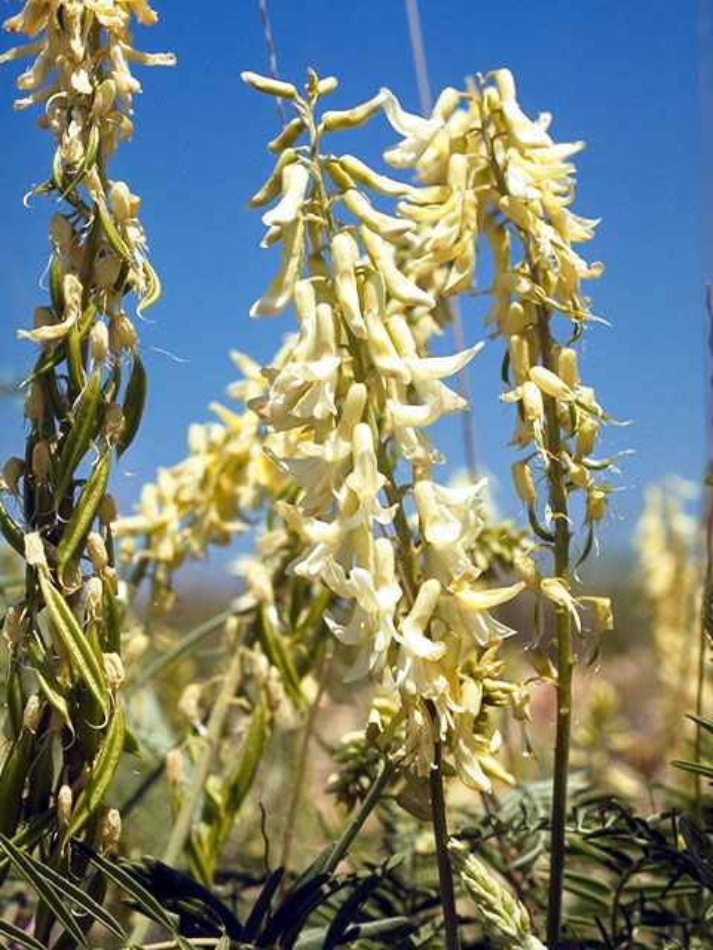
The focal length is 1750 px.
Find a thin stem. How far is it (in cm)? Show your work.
Position in the image: (198, 778)
Edges: (138, 941), (239, 653)
Apparent span = sqrt((239 - 138)^2 + (941 - 653)^2) = 305 px
Real span: about 7.4 cm
Depth = focal length * real span / apparent span = 1750 * 7.4 / 305 = 42.5 cm
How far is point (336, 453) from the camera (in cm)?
30.4
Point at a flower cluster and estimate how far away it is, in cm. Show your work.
Position in the image: (375, 431)
Edges: (309, 86), (464, 781)
Apparent span = sqrt((464 - 309)^2 + (781 - 86)^2) = 712 px
Real span: about 12.7 cm
Depth = focal length * real span / apparent span = 1750 * 12.7 / 712 = 31.2 cm
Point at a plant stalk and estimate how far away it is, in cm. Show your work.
Position in the image: (560, 646)
Edges: (542, 308), (556, 944)
Apparent span = sqrt((556 - 542)^2 + (944 - 308)^2) = 636 px
Real span: about 12.1 cm
Depth = focal length * real span / apparent span = 1750 * 12.1 / 636 = 33.3 cm
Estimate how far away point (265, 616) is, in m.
0.45
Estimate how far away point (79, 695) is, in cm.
31.6
